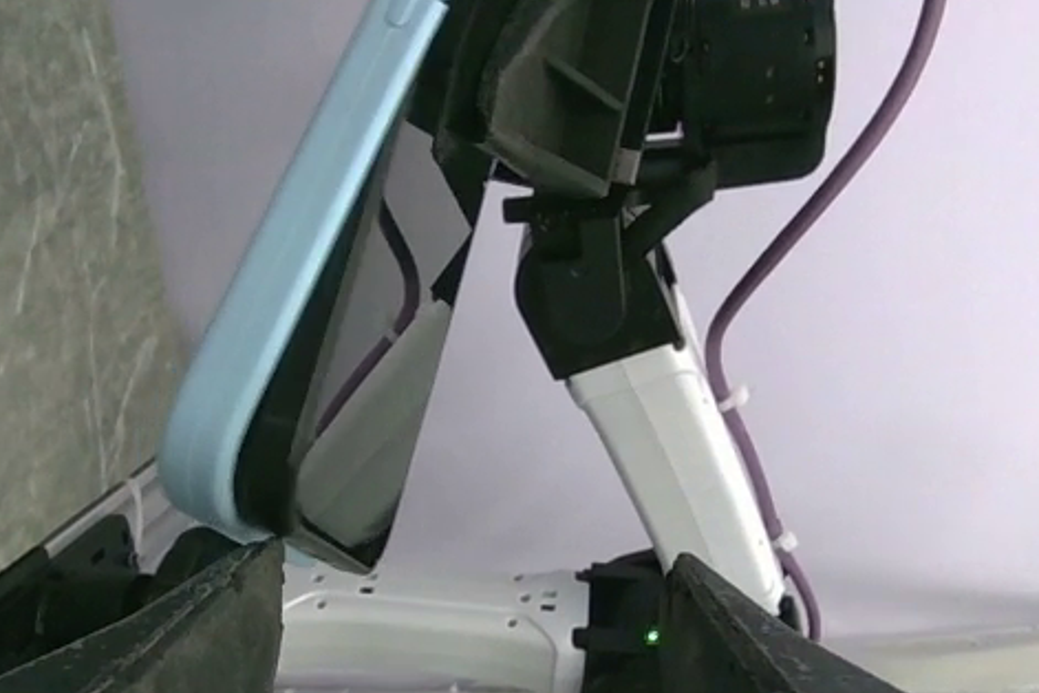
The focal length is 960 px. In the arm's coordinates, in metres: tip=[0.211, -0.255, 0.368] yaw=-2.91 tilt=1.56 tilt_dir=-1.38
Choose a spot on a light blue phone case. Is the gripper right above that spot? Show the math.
Light blue phone case: at (254, 321)
Spot straight below the gripper: left of the picture
Error right in the picture ≈ -0.027 m (measured in the arm's xy plane; from this camera angle, the point appears right of the landing spot)
Error up in the picture ≈ 0.031 m
Picture right, in the arm's axes = (cos(yaw), sin(yaw)) = (cos(-2.91), sin(-2.91)) = (-0.973, -0.230)
Picture up, in the arm's axes = (-sin(yaw), cos(yaw)) = (0.230, -0.973)
Move = error right × picture right + error up × picture up = -0.027 × (-0.973, -0.230) + 0.031 × (0.230, -0.973) = (0.033, -0.024) m
Goal = tip + move = (0.211, -0.255) + (0.033, -0.024) = (0.244, -0.279) m
Length of the move = √(0.033² + (-0.024)²) = 0.041 m
Lined up (within 0.02 m)? 0.041 ≥ 0.02, so no
